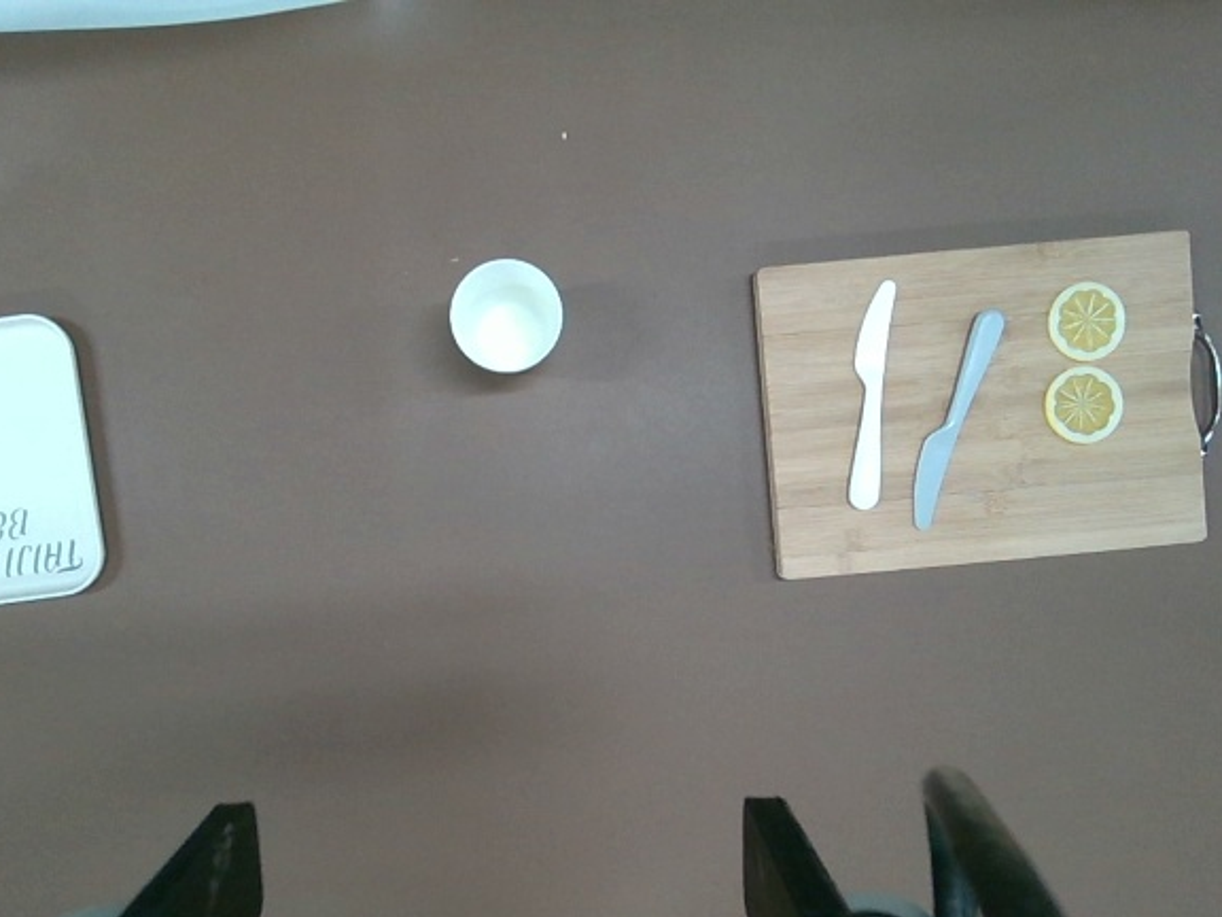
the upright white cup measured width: 8.1 cm
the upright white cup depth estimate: 60.6 cm
